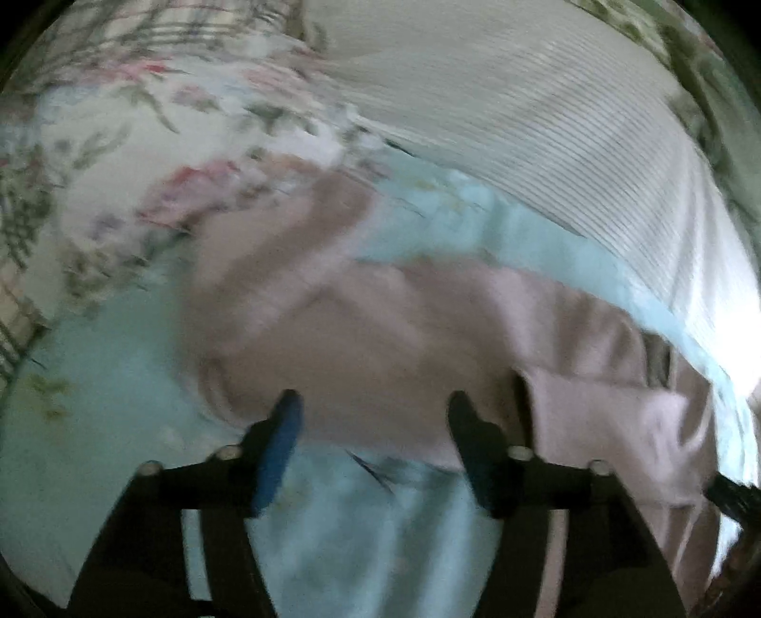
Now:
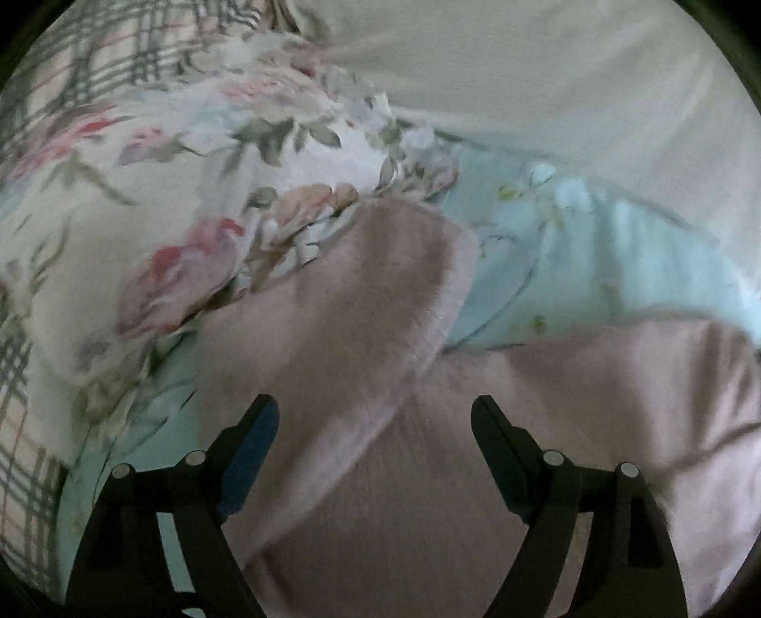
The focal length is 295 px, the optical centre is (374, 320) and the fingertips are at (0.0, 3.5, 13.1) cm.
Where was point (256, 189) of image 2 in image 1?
[254, 147]
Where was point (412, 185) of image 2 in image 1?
[357, 171]
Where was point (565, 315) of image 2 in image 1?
[447, 258]
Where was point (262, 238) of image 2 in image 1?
[250, 181]
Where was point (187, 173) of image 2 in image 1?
[213, 123]
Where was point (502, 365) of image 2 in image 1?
[395, 274]
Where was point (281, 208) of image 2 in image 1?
[268, 164]
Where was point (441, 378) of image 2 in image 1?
[354, 276]
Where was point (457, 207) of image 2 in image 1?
[386, 187]
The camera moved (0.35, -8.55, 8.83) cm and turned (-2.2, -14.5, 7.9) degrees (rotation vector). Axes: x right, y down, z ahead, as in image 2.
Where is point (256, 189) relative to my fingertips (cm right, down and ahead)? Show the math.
Same point in image 1: (254, 147)
Lens distortion: too large to triangulate
Estimated depth ≈ 19.8 cm
Right of the camera ≈ -9.1 cm
Down from the camera ≈ -10.1 cm
Offset = (right, down, depth) - fingertips = (-9.1, -10.1, 19.8) - (0.0, 3.5, 13.1) = (-9.1, -13.6, 6.7) cm
Between the fingers? no
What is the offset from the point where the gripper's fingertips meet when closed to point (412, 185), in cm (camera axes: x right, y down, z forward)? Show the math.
Same point in image 1: (357, 171)
Lens distortion: too large to triangulate
Estimated depth ≈ 25.8 cm
Right of the camera ≈ 3.6 cm
Down from the camera ≈ -12.8 cm
Offset = (right, down, depth) - fingertips = (3.6, -12.8, 25.8) - (0.0, 3.5, 13.1) = (3.6, -16.3, 12.7) cm
Between the fingers? no
